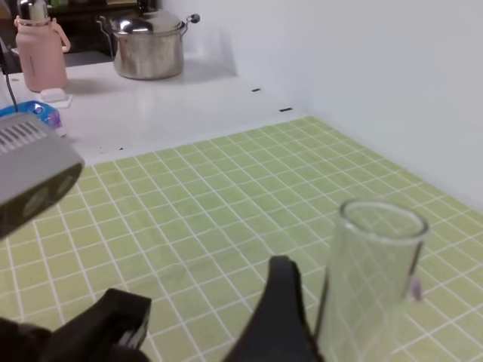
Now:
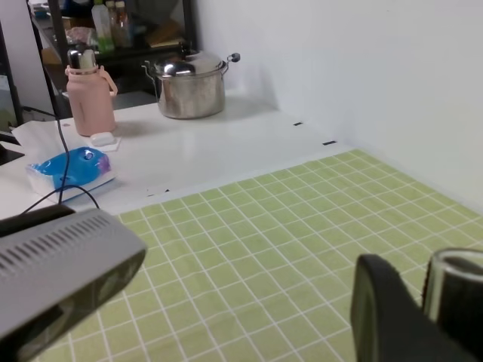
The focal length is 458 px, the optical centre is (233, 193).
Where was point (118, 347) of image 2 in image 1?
[67, 296]
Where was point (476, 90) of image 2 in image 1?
[426, 59]
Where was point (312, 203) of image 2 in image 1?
[266, 165]
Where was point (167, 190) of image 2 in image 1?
[121, 148]
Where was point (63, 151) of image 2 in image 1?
[11, 104]
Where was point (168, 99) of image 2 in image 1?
[124, 58]
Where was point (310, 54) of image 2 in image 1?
[270, 19]
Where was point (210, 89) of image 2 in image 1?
[168, 49]
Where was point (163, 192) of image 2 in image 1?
[117, 150]
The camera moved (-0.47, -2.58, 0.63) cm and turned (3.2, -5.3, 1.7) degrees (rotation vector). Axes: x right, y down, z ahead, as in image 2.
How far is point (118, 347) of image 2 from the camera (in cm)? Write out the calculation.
Match in image 1: (67, 296)
Lens distortion: small
Corrected for the turn = (67, 296) rotated by (-3.2, 5.3, -1.7) degrees = (115, 324)
Disparity in y = 324 - 347 = -23 px
Pixels from centre = 324 - 193 = 131 px
Depth = (focal length * move down - pixels from centre * move ahead) / disparity = (458 * (-2.58) - 131 * 0.63) / (-23) = (-1181.64 - 82.53) / (-23) = -1264.17 / (-23) = 55.0 cm
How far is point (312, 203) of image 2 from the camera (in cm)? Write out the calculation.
Match in image 1: (266, 165)
Lens distortion: small
Corrected for the turn = (266, 165) rotated by (-3.2, 5.3, -1.7) degrees = (308, 189)
Disparity in y = 189 - 203 = -14 px
Pixels from centre = 189 - 193 = -4 px
Depth = (focal length * move down - pixels from centre * move ahead) / disparity = (458 * (-2.58) - (-4) * 0.63) / (-14) = (-1181.64 - (-2.52)) / (-14) = -1179.12 / (-14) = 84.2 cm
